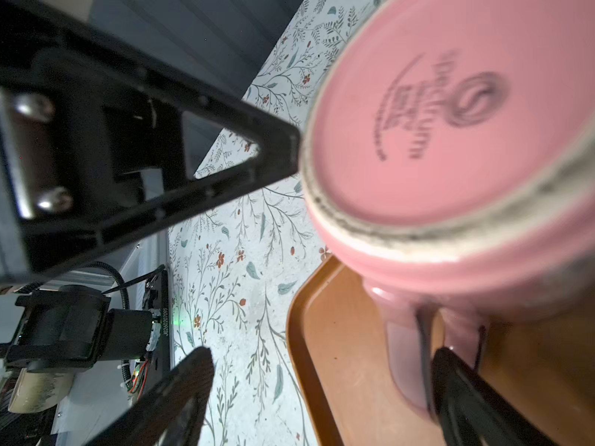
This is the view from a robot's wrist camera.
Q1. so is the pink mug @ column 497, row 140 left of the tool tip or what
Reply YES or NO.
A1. NO

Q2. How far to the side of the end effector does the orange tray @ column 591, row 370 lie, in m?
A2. right 0.113

